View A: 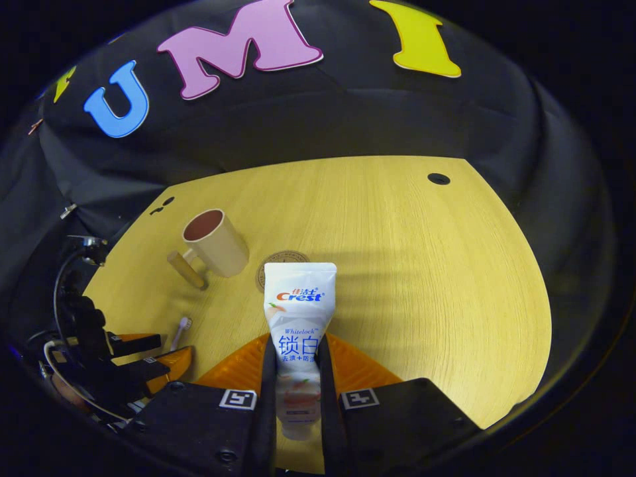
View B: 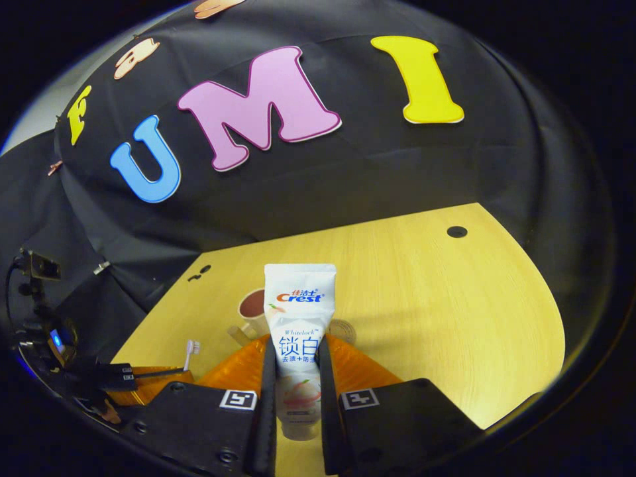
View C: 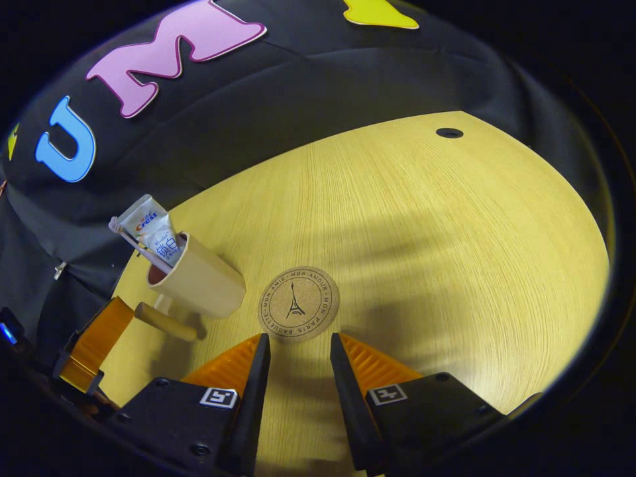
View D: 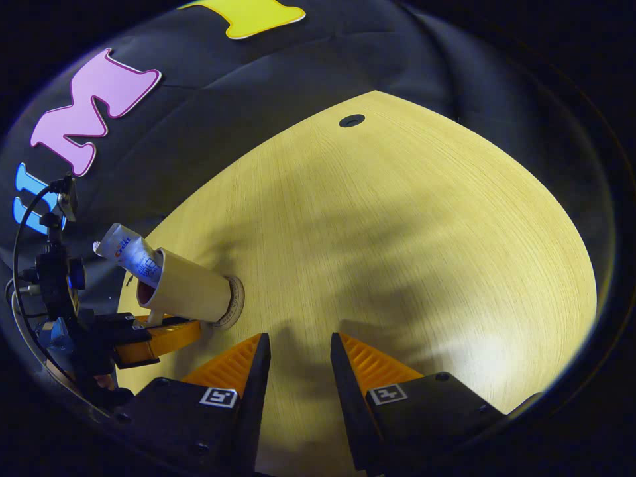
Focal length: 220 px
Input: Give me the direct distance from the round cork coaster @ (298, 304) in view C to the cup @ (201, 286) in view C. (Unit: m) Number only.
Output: 0.102
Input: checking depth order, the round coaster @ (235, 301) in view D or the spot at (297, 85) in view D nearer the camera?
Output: round coaster @ (235, 301) in view D
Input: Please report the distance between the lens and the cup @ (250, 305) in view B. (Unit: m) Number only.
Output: 0.361
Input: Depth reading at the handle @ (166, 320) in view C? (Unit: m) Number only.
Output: 0.171
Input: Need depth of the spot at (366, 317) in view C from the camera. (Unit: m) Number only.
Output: 0.170
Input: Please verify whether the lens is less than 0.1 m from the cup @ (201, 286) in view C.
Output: no
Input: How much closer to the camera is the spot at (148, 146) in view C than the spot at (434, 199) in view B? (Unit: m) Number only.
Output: 0.199
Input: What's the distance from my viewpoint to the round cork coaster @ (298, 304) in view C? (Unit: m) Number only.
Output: 0.204
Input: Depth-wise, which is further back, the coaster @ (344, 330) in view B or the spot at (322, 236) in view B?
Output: spot at (322, 236) in view B
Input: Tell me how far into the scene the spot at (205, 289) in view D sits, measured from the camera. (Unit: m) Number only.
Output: 0.220
